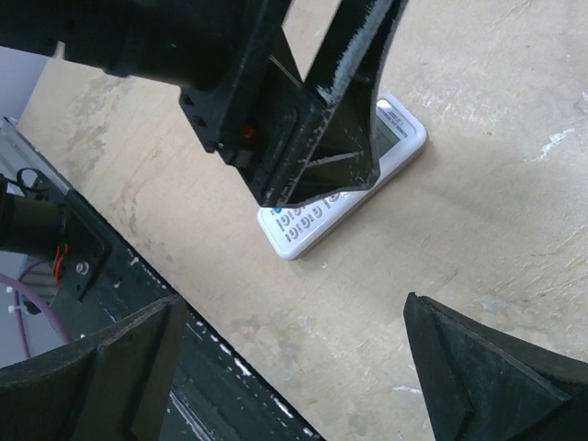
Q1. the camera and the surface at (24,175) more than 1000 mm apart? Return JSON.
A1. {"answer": false}

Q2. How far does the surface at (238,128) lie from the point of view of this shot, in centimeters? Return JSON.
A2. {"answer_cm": 16.4}

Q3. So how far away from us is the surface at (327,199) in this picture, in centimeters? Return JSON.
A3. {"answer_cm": 27.4}

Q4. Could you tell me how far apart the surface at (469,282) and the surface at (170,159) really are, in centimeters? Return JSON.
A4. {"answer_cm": 30.3}

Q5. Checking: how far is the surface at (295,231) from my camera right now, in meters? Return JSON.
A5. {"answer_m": 0.281}

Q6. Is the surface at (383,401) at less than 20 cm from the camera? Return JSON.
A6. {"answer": false}

